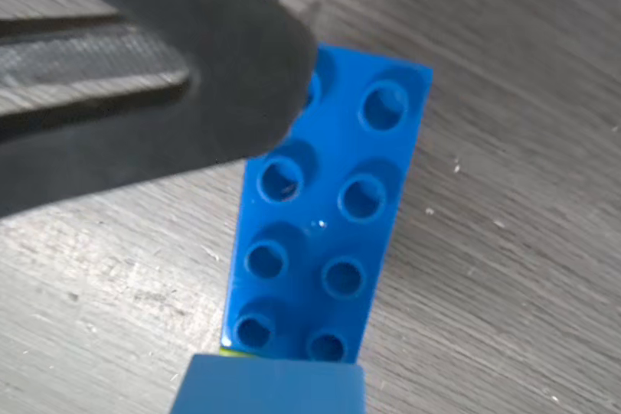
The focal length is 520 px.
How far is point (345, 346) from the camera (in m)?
0.102
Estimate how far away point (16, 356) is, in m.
0.196
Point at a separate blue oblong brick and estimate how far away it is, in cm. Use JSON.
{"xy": [323, 190], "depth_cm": 9.6}
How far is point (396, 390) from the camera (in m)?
0.182
